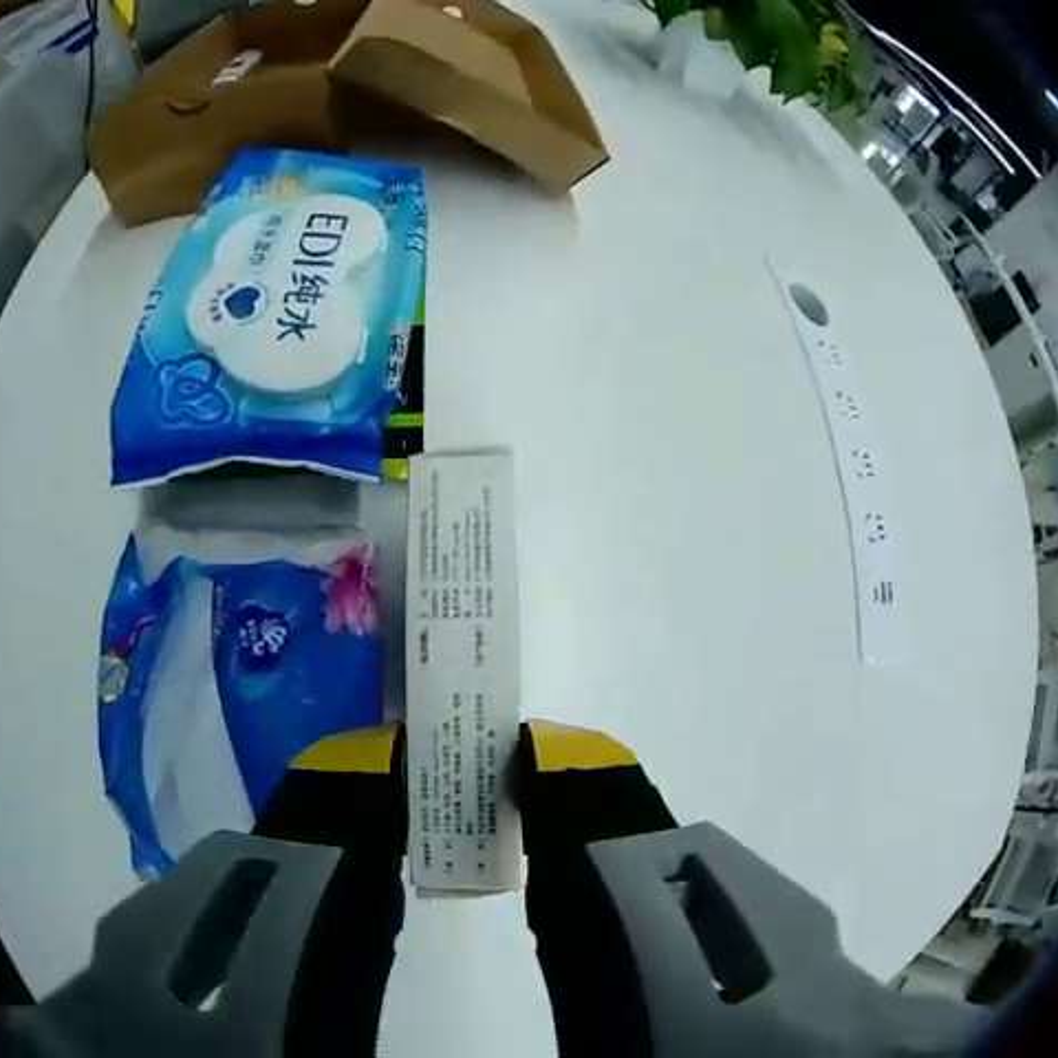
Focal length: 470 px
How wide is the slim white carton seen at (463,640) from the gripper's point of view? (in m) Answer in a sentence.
The slim white carton seen at (463,640) has a width of 0.028 meters.

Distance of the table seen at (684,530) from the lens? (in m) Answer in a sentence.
In camera coordinates, the table seen at (684,530) has a depth of 0.193 meters.

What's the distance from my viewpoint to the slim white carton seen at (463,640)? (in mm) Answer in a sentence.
In camera coordinates, the slim white carton seen at (463,640) has a depth of 111 millimeters.

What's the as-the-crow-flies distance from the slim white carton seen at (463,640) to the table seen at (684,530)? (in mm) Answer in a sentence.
Measured point to point, the slim white carton seen at (463,640) and the table seen at (684,530) are 131 millimeters apart.

